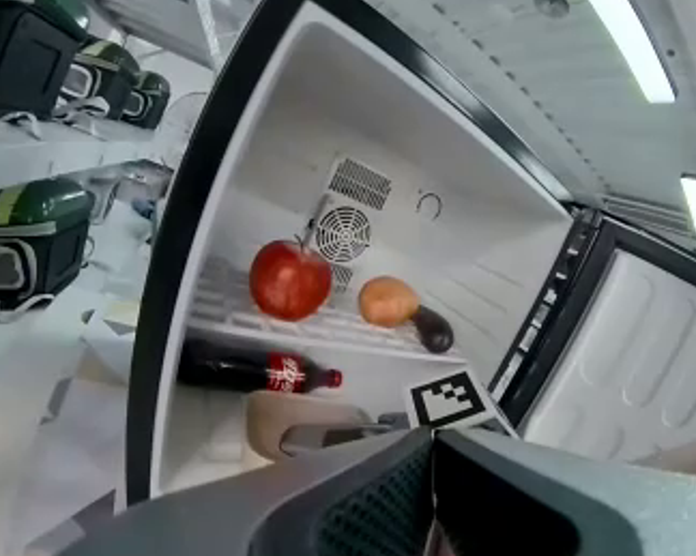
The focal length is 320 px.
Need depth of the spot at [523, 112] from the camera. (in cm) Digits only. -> 286.4
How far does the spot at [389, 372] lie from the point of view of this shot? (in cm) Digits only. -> 54.6
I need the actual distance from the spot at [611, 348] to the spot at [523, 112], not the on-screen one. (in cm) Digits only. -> 350.1
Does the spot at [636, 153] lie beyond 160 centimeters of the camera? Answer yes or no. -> Yes.
